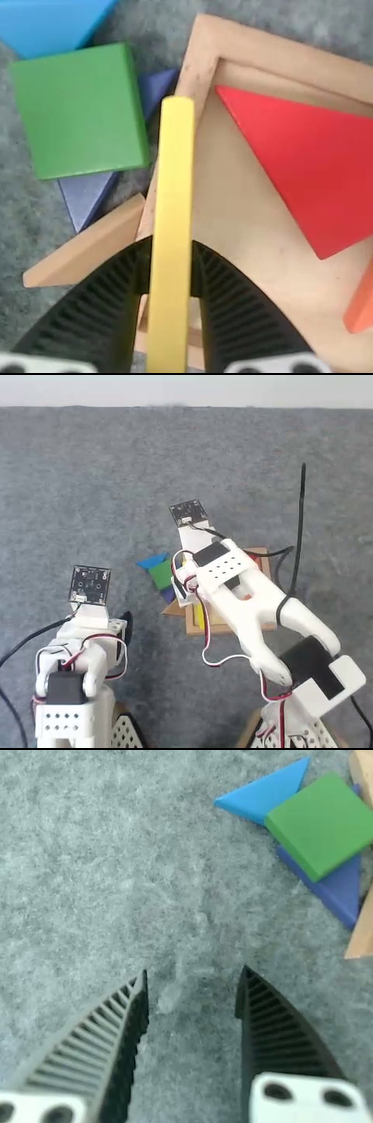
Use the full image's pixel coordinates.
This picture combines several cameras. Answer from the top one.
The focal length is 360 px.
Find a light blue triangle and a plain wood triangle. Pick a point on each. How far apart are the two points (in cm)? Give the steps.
Light blue triangle: at (36, 20), depth ≈ 10.5 cm
Plain wood triangle: at (87, 252), depth ≈ 12.4 cm
Offset across the image ≈ 7.1 cm
Depth offset = 12.4 − 10.5 = 1.9 cm
Distance = √(offset across the image² + depth offset²) = √(7.1² + 1.9²) = 7.3 cm
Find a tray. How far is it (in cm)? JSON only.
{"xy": [315, 68], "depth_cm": 10.7}
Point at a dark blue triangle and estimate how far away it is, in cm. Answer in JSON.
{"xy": [92, 200], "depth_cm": 12.3}
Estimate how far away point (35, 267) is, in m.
0.12
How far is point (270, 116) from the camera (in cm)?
11.2
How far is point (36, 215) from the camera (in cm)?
13.4
